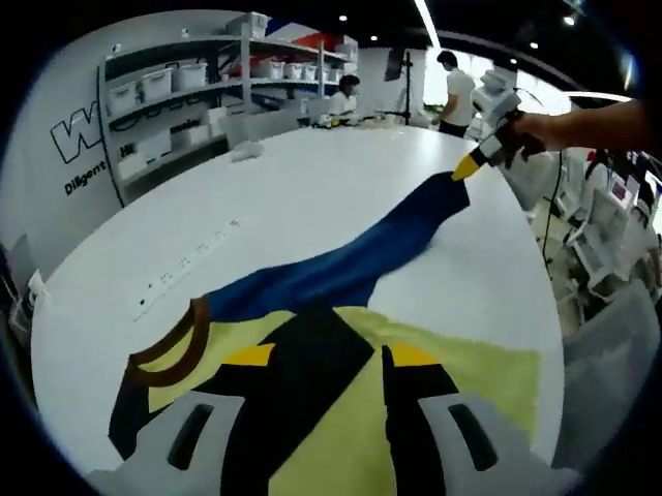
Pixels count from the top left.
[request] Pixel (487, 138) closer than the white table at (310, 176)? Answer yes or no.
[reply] Yes
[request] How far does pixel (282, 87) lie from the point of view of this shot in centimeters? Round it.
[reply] Approximately 284 cm.
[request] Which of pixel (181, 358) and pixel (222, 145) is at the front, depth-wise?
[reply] Pixel (181, 358) is closer to the camera.
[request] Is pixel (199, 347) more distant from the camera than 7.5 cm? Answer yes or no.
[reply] Yes
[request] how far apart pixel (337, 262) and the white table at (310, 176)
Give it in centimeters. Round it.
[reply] Approximately 35 cm.
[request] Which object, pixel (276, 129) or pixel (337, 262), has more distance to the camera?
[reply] Pixel (276, 129).
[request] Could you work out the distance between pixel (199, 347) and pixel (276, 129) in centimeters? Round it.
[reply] I get 135 cm.
